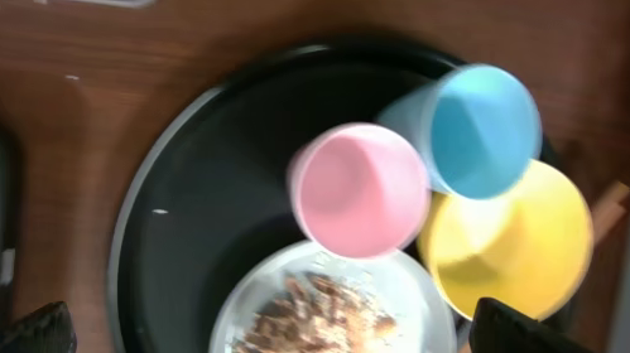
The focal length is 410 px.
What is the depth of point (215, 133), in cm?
29.9
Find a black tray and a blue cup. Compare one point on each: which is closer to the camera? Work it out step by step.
Black tray: at (206, 219), depth ≈ 30.5 cm
Blue cup: at (467, 119), depth ≈ 26.1 cm
Comparison: 26.1 < 30.5
Answer: blue cup
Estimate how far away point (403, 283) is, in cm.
32.0
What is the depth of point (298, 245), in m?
0.302
